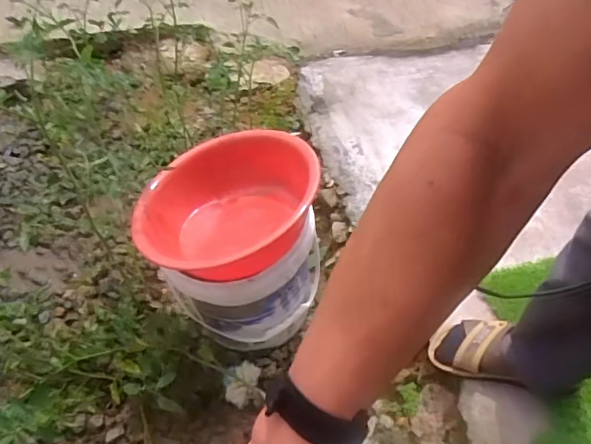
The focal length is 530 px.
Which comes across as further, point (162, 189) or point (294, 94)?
point (294, 94)

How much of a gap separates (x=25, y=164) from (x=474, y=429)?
4.181ft

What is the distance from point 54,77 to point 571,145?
1.578 m

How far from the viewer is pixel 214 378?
1.058 m

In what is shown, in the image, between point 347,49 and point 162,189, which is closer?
point 162,189

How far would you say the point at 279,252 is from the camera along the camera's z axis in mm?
900

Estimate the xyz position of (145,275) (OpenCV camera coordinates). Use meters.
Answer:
(-0.343, 0.123, 1.221)

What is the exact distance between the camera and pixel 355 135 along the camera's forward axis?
1390 millimetres

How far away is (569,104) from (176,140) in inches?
52.36

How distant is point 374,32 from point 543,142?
1.653 metres

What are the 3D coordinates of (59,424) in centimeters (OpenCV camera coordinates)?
(-44.0, 37.6, 99.5)

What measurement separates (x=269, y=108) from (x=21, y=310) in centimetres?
83.2

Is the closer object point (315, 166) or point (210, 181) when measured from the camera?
point (315, 166)

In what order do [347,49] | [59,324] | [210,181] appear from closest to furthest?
[210,181] < [59,324] < [347,49]

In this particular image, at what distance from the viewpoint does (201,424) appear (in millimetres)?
1029

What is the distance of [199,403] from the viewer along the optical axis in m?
1.033

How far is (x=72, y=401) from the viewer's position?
3.357ft

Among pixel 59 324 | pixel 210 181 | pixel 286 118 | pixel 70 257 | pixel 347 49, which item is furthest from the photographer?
pixel 347 49

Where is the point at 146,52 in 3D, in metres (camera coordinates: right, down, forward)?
(-0.479, -0.545, 1.708)

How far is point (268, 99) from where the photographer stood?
157.4 cm

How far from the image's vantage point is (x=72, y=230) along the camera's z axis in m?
1.305

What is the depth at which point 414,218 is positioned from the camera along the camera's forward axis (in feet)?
0.924

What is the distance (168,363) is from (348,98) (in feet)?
2.910
